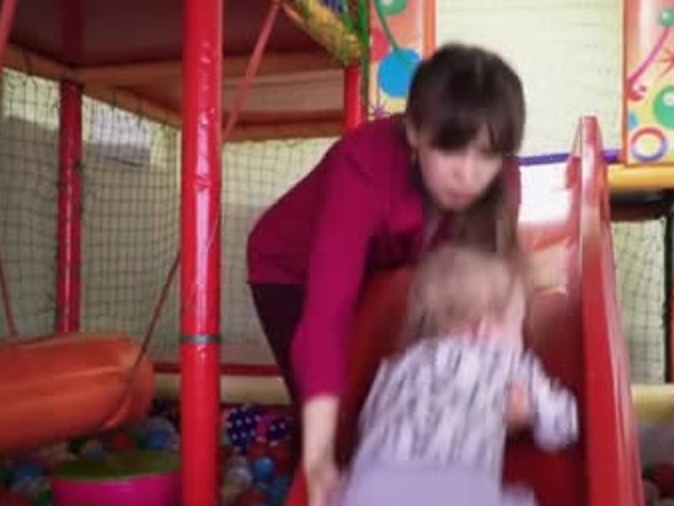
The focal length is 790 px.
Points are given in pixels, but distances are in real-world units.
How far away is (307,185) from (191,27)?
0.35 meters

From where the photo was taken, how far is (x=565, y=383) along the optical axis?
116 centimetres

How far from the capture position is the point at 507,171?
1.18 metres

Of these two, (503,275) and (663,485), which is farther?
(663,485)

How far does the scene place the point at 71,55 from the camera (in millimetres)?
2761

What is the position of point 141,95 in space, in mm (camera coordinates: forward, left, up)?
(3302, 783, 635)

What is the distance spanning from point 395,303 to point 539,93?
4.50ft

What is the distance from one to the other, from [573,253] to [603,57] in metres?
1.33

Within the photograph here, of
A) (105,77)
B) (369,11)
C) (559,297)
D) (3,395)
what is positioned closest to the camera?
(559,297)

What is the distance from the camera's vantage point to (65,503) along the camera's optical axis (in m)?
1.63

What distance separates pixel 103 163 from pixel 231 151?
0.69 meters

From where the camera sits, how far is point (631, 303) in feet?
11.2

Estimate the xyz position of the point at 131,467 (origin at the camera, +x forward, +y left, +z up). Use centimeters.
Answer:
(175, 44, -46)

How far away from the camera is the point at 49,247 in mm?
3211

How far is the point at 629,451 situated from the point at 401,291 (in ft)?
1.64

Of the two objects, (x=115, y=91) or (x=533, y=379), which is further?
(x=115, y=91)

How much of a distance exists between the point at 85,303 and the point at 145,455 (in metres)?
1.90

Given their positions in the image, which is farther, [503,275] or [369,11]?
[369,11]

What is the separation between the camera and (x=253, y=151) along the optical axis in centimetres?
410

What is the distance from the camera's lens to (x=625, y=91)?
211 centimetres

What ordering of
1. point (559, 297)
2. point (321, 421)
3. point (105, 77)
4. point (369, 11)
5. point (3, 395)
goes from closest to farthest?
point (321, 421) < point (559, 297) < point (3, 395) < point (369, 11) < point (105, 77)

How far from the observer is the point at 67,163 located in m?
2.84

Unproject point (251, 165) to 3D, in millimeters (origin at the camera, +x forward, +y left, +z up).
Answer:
(4094, 430, 444)
